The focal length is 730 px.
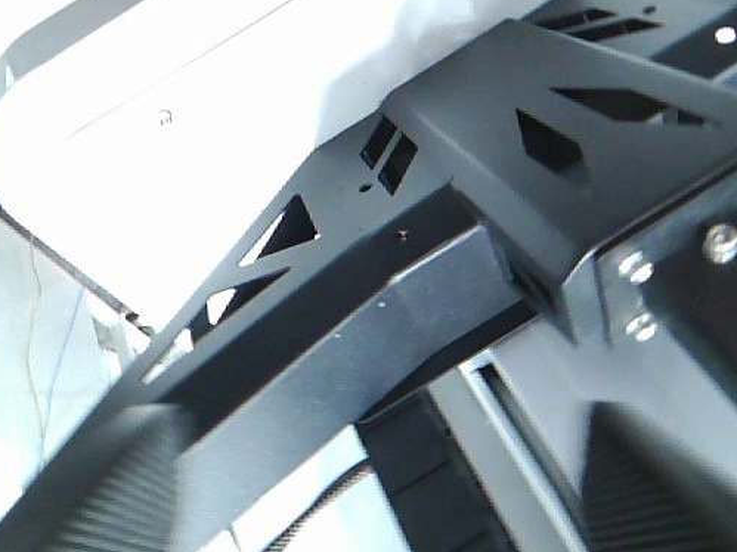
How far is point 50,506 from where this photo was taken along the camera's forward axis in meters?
0.09

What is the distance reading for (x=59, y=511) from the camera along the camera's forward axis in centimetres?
8.5

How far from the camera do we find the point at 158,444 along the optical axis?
0.11 m

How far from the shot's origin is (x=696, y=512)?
87 millimetres

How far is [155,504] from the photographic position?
0.369 feet

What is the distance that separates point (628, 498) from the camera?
0.11 metres

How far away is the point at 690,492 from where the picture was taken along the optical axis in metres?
0.09
